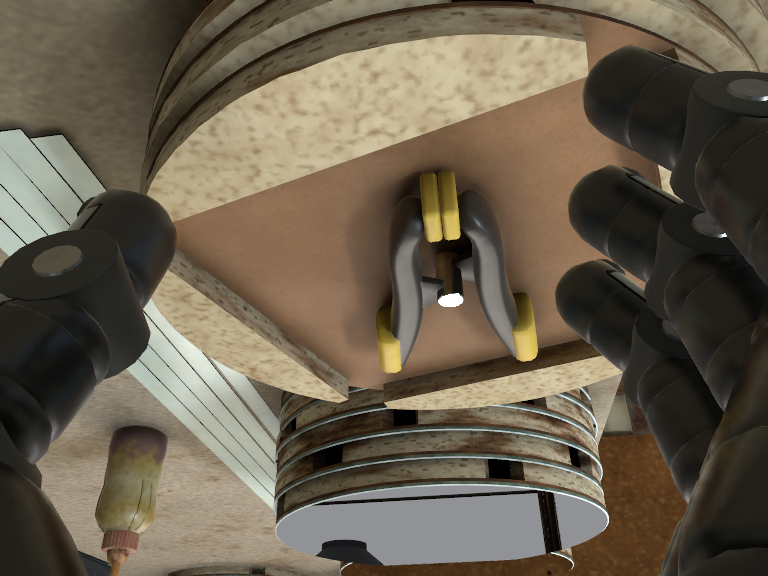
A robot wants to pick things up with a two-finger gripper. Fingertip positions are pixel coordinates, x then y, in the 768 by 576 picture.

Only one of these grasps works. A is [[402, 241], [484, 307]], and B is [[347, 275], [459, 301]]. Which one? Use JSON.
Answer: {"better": "B", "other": "too_narrow"}

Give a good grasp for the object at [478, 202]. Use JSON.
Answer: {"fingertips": [[368, 279], [531, 265]]}

